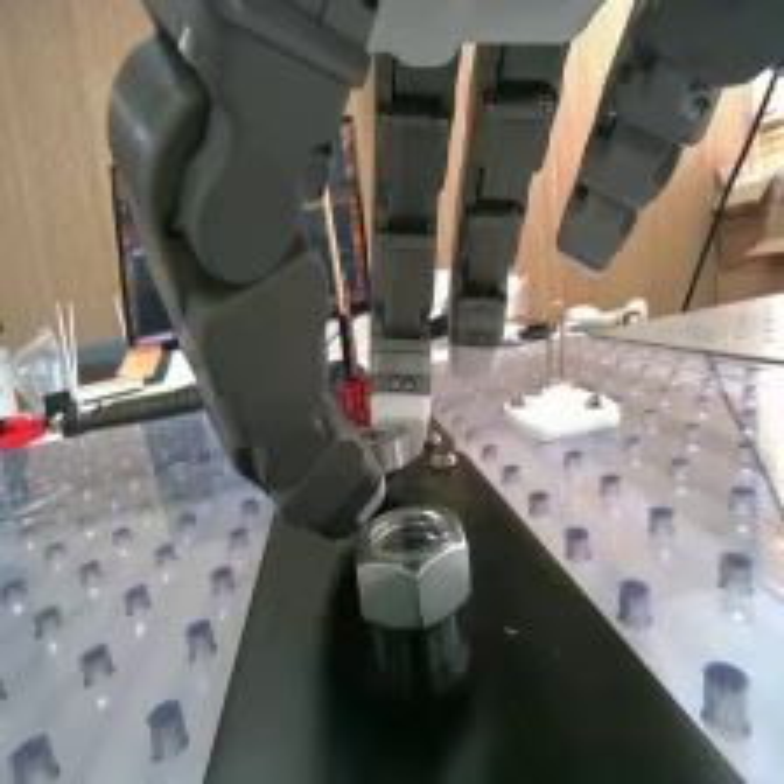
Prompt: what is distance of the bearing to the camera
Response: 5.7 inches

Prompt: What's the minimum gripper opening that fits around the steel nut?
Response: 0.7 inches

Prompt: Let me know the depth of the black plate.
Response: 3.1 inches

